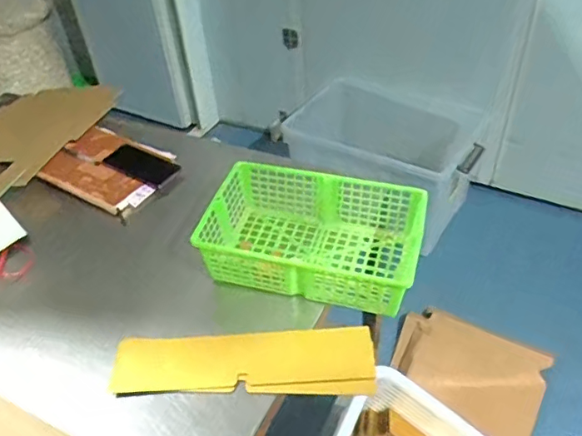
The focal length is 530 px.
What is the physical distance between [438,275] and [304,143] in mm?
762

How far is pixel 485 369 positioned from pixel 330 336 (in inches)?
34.65

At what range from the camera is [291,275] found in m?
0.795

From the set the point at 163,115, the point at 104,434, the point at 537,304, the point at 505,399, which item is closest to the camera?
the point at 104,434

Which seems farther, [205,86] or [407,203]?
[205,86]

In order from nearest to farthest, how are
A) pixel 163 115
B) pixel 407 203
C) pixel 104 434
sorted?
pixel 104 434 → pixel 407 203 → pixel 163 115

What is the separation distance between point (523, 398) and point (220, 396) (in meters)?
1.021

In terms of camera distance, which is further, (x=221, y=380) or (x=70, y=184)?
(x=70, y=184)

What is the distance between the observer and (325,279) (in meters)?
0.779

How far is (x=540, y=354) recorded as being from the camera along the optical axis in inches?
56.09

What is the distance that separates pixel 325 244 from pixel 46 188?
21.92 inches

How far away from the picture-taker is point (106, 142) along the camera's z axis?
3.618 feet

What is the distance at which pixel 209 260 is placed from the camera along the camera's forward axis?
0.832 m

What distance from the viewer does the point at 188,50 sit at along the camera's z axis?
2077 mm

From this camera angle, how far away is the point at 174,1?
6.406ft

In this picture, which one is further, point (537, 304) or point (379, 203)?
point (537, 304)

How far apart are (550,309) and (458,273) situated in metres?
0.328

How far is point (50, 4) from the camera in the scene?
2289 millimetres

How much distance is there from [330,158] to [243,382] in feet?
3.286

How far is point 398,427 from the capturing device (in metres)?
1.136

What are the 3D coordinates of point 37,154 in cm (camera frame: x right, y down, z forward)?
(-51.7, -13.0, 109.1)

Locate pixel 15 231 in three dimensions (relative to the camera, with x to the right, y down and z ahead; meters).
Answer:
(-0.500, 0.025, 0.968)

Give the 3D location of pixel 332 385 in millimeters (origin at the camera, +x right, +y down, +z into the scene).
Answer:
(56, 227, 722)
